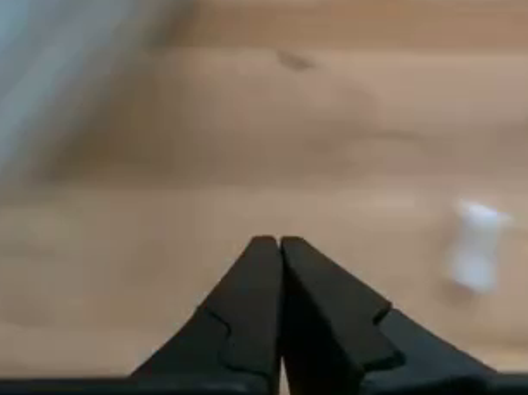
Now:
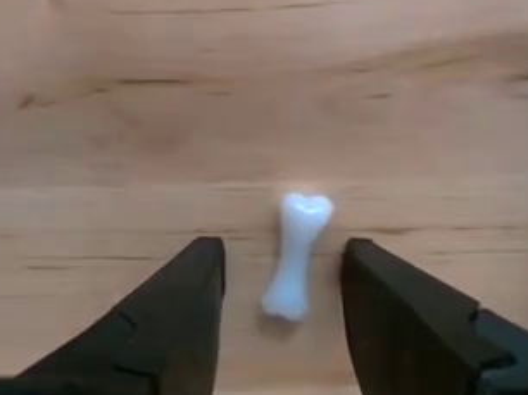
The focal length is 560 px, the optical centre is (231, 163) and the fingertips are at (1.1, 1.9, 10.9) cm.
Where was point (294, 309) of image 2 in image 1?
[474, 281]
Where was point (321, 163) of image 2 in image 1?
[485, 186]
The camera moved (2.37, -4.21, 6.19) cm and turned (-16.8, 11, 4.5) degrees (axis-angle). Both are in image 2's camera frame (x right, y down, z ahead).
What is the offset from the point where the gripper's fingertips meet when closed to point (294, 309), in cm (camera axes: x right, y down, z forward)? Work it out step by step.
Match in image 1: (474, 281)
Lens distortion: small
With the camera's turn undone = (474, 281) rotated by (16.8, -11, -4.5) degrees = (353, 99)
Parallax in y = 99 - 309 = -210 px
Pixels from centre = 99 - 163 = -64 px
Depth = (focal length * move down - pixels from centre * move ahead) / parallax = (560 * (-4.21) - (-64) * 6.19) / (-210) = (-2357.6 - (-396.16)) / (-210) = -1961.44 / (-210) = 9.3 cm
Right of the camera = (x - centre x) * depth / focal length = (294 - 231) * 9.3 / 560 = 1.0 cm
Down from the camera = (y - centre y) * depth / focal length = (309 - 163) * 9.3 / 560 = 2.4 cm
From the fingertips = (right, down, depth) - fingertips = (1.0, 2.4, 9.3) - (1.1, 1.9, 10.9) = (-0.1, 0.5, -1.6) cm
Between the fingers? yes
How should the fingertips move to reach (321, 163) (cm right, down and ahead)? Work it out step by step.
Match in image 1: (485, 186)
Lens distortion: small
With the camera's turn undone = (485, 186) rotated by (16.8, -11, -4.5) degrees = (365, 7)
Parallax in y = 7 - 163 = -156 px
Pixels from centre = 7 - 163 = -156 px
Depth = (focal length * move down - pixels from centre * move ahead) / parallax = (560 * (-4.21) - (-156) * 6.19) / (-156) = (-2357.6 - (-965.64)) / (-156) = -1391.96 / (-156) = 8.9 cm
Right of the camera = (x - centre x) * depth / focal length = (321 - 231) * 8.9 / 560 = 1.4 cm
Down from the camera = (y - centre y) * depth / focal length = (163 - 163) * 8.9 / 560 = 0.0 cm
From the fingertips = (right, down, depth) - fingertips = (1.4, 0.0, 8.9) - (1.1, 1.9, 10.9) = (0.3, -1.9, -2.0) cm
Between the fingers? no
